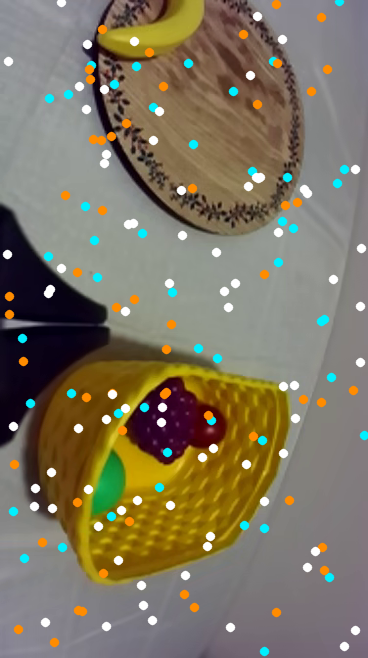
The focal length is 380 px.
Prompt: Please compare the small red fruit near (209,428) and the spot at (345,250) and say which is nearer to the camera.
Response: The small red fruit near (209,428).

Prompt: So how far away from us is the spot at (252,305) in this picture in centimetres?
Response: About 43.7 cm.

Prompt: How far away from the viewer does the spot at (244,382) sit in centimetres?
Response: About 28.1 cm.

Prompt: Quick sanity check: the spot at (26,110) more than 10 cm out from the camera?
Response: Yep.

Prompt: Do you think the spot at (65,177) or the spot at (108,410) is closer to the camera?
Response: The spot at (108,410).

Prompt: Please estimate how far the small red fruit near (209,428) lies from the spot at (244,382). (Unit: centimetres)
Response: About 10.9 cm.

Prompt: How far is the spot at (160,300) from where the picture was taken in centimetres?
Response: About 34.3 cm.

